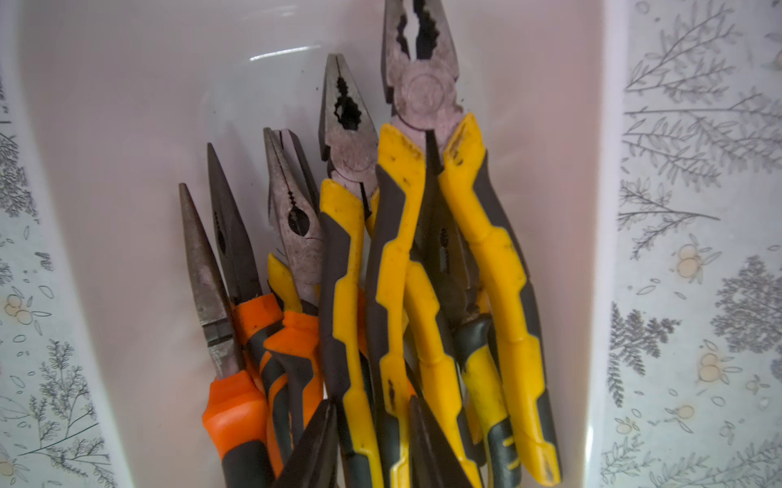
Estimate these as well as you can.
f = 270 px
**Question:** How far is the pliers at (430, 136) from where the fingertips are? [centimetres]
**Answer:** 8.7 centimeters

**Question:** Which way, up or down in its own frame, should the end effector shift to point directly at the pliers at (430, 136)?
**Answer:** up

